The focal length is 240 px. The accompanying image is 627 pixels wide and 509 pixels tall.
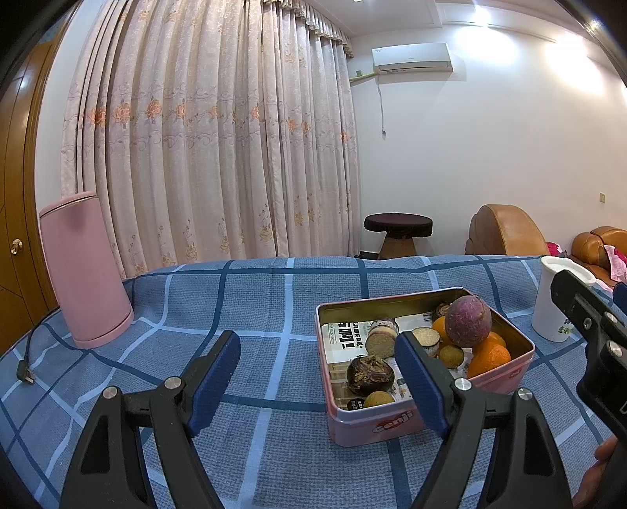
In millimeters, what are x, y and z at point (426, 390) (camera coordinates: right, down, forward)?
(41, 44, 74)

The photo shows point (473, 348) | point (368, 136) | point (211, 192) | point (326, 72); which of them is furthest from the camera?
point (368, 136)

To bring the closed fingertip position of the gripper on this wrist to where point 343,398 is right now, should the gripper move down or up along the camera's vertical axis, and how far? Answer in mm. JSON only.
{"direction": "down", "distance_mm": 80}

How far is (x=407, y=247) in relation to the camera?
1.999m

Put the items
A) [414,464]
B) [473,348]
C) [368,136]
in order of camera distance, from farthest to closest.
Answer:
1. [368,136]
2. [473,348]
3. [414,464]

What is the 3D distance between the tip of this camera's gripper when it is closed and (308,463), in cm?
10.6

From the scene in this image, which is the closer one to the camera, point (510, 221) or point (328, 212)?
point (510, 221)

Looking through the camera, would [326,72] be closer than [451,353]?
No

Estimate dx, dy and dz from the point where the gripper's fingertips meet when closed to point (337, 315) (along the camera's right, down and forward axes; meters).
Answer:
(0.025, 0.019, 0.149)

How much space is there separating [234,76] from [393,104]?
1691 millimetres

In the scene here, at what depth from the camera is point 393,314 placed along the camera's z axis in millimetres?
287

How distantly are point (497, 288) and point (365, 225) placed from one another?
1.796 m

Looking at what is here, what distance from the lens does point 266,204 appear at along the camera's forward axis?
4.384 feet

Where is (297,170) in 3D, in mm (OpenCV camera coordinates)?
(-131, -709, 1618)

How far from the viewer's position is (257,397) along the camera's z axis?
198 millimetres

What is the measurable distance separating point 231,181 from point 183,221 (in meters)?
0.349

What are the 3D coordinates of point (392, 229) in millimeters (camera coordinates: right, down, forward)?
(626, -331, 1901)

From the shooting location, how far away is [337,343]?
10.47 inches

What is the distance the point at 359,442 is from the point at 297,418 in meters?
0.058

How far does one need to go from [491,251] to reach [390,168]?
151.0 cm

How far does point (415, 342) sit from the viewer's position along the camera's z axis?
0.097 m

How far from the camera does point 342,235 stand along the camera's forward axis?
2294mm

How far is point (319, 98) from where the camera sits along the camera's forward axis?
1.686 metres

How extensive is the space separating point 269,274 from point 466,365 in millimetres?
286

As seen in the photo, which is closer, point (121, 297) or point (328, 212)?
point (121, 297)

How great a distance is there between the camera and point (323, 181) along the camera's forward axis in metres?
2.003

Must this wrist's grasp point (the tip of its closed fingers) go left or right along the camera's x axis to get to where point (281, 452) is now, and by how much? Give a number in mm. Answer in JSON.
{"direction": "left", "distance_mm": 25}
